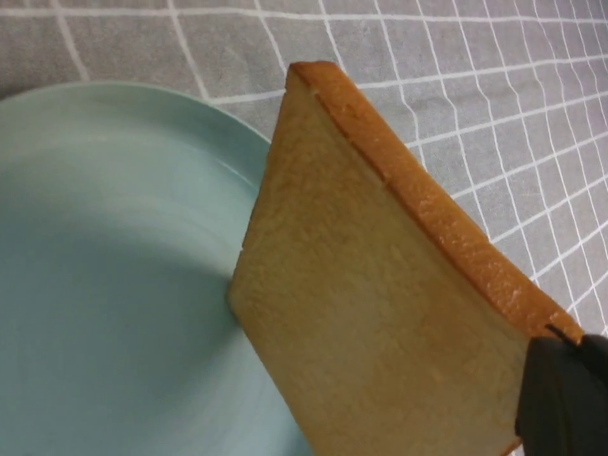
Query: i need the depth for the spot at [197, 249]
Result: About 251 mm
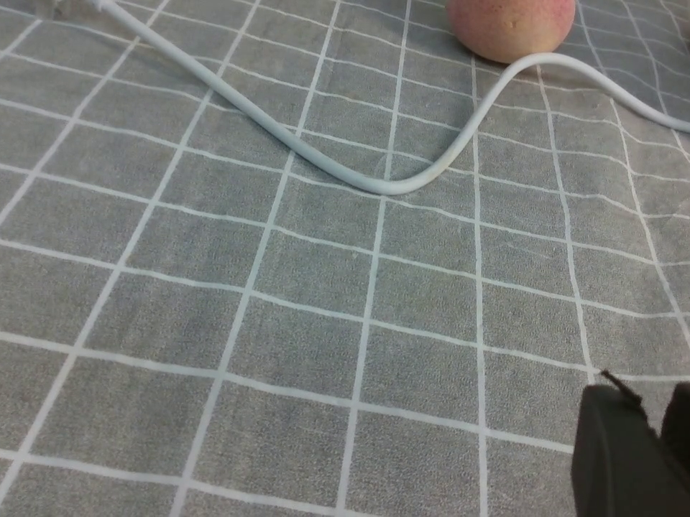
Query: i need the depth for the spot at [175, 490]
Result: About 190 mm
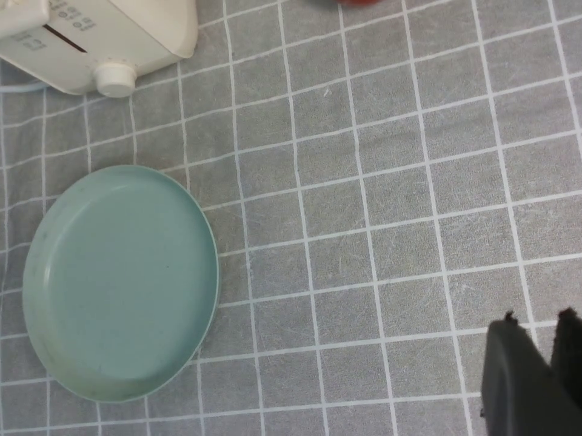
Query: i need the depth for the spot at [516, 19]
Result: About 380 mm
